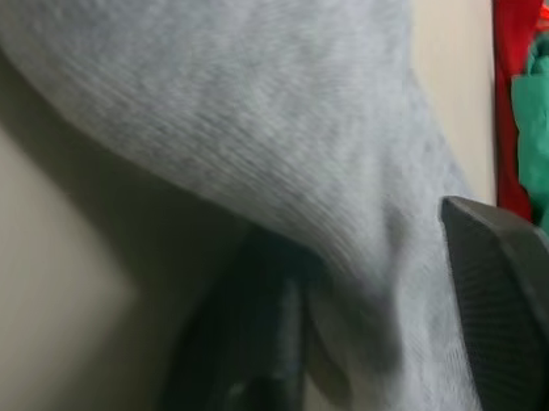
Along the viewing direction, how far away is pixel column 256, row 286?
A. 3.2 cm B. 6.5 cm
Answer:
B. 6.5 cm
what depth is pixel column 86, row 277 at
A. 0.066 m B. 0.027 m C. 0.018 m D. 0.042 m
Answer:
A. 0.066 m
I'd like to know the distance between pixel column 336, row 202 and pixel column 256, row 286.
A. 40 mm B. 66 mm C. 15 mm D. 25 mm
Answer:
C. 15 mm
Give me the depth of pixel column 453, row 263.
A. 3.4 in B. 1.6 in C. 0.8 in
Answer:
A. 3.4 in
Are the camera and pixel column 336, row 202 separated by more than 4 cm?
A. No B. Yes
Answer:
B. Yes
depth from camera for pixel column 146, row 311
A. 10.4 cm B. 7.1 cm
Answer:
B. 7.1 cm
